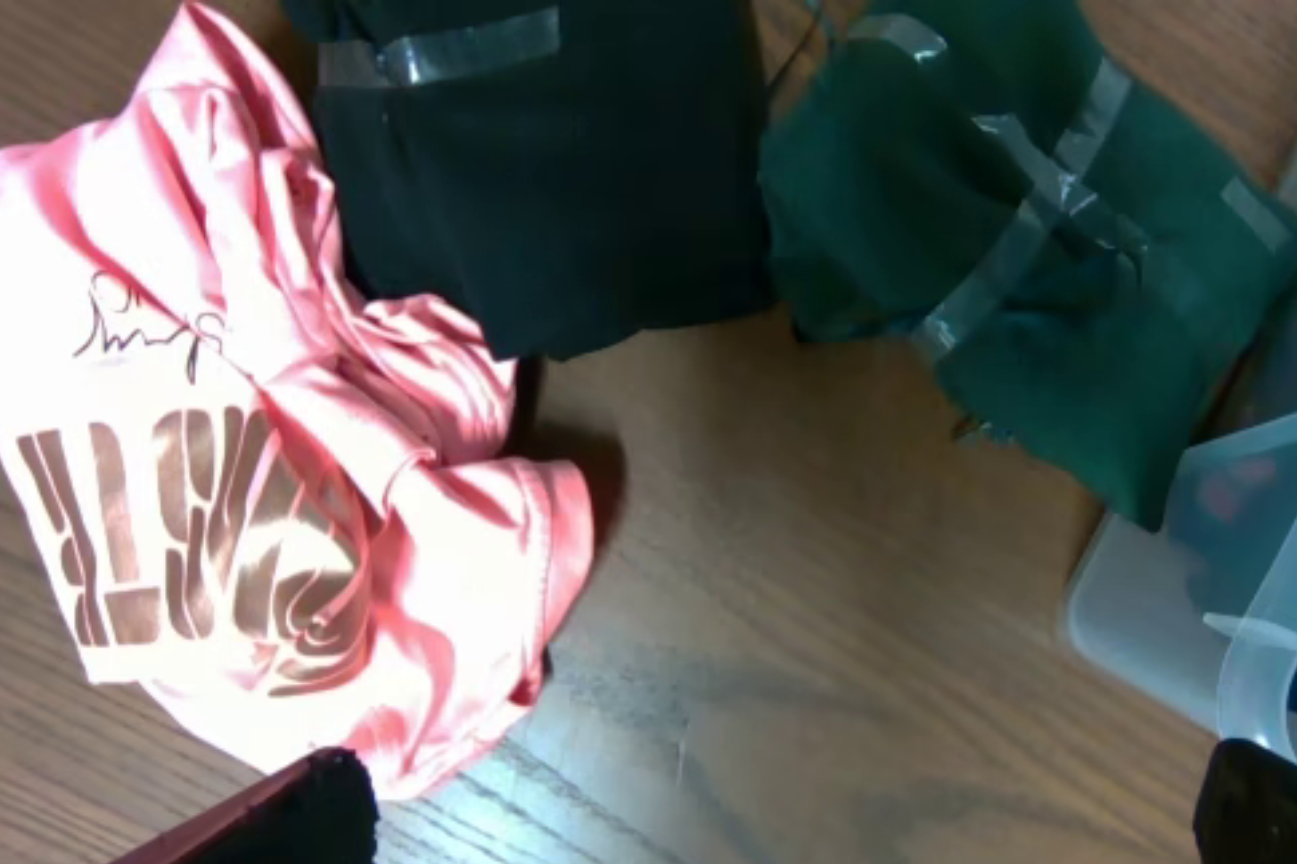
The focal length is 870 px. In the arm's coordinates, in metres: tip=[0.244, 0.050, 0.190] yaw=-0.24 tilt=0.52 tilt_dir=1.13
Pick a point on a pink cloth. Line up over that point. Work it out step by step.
Pink cloth: at (319, 565)
Where the gripper would land: (699, 612)
Gap right in the picture ≈ -0.100 m
Gap up in the picture ≈ 0.019 m
Picture right, in the arm's axes = (cos(yaw), sin(yaw)) = (cos(-0.24), sin(-0.24)) = (0.971, -0.238)
Picture up, in the arm's axes = (-sin(yaw), cos(yaw)) = (0.238, 0.971)
Move = gap right × picture right + gap up × picture up = -0.100 × (0.971, -0.238) + 0.019 × (0.238, 0.971) = (-0.093, 0.042) m
Goal = tip + move = (0.244, 0.050) + (-0.093, 0.042) = (0.151, 0.092) m
Distance to move = √((-0.093)² + 0.042²) = 0.102 m
Already lined up (within 0.02 m)? 0.102 ≥ 0.02, so no
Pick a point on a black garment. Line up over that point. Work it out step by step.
Black garment: at (552, 201)
Where the gripper would land: (699, 612)
Gap right in the picture ≈ -0.046 m
Gap up in the picture ≈ 0.121 m
Picture right, in the arm's axes = (cos(yaw), sin(yaw)) = (cos(-0.24), sin(-0.24)) = (0.971, -0.238)
Picture up, in the arm's axes = (-sin(yaw), cos(yaw)) = (0.238, 0.971)
Move = gap right × picture right + gap up × picture up = -0.046 × (0.971, -0.238) + 0.121 × (0.238, 0.971) = (-0.016, 0.128) m
Goal = tip + move = (0.244, 0.050) + (-0.016, 0.128) = (0.228, 0.178) m
Distance to move = √((-0.016)² + 0.128²) = 0.129 m
Already lined up (within 0.02 m)? 0.129 ≥ 0.02, so no
